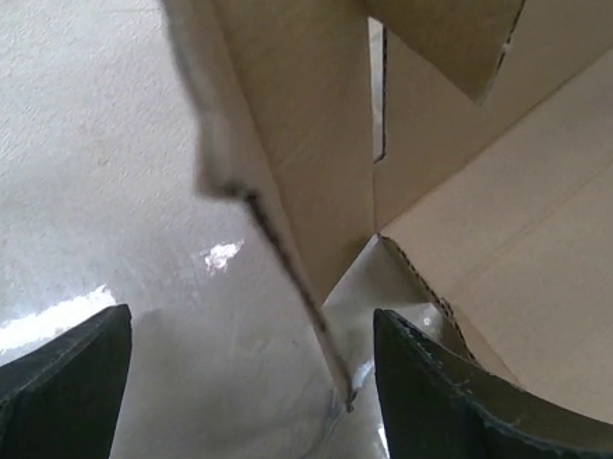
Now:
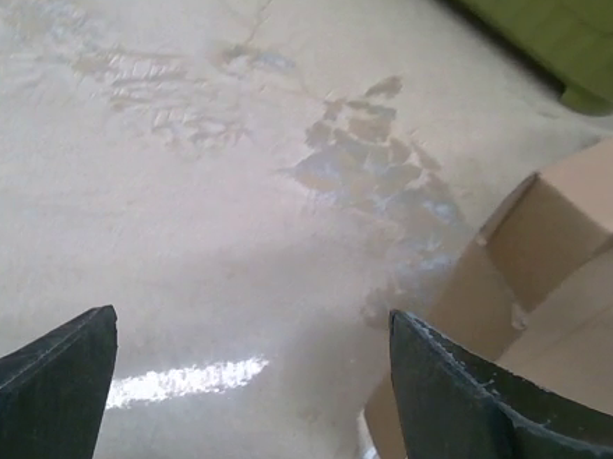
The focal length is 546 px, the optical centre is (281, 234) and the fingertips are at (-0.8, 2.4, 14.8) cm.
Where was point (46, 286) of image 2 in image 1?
out of view
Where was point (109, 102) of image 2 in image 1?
out of view
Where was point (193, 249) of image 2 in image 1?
[41, 136]
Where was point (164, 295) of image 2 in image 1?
[8, 216]
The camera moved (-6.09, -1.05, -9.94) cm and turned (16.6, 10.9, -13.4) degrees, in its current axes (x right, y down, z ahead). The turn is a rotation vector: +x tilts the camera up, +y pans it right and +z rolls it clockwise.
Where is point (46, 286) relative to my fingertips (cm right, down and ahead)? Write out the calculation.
In image 1: out of view, so can't triangulate
Depth by eye: about 22.7 cm
Right of the camera = (x - centre x) * depth / focal length = (46 - 281) * 22.7 / 546 = -9.8 cm
Down from the camera = (y - centre y) * depth / focal length = (286 - 234) * 22.7 / 546 = 2.2 cm
From the fingertips = (right, down, depth) - fingertips = (-9.8, 2.2, 22.7) - (-0.8, 2.4, 14.8) = (-9.0, -0.2, 7.9) cm
Between the fingers? no
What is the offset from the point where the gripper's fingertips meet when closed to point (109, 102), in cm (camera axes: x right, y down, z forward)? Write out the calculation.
In image 1: out of view, so can't triangulate
Depth by eye: about 27.5 cm
Right of the camera = (x - centre x) * depth / focal length = (109 - 281) * 27.5 / 546 = -8.7 cm
Down from the camera = (y - centre y) * depth / focal length = (102 - 234) * 27.5 / 546 = -6.6 cm
From the fingertips = (right, down, depth) - fingertips = (-8.7, -6.6, 27.5) - (-0.8, 2.4, 14.8) = (-7.9, -9.0, 12.7) cm
Between the fingers? no
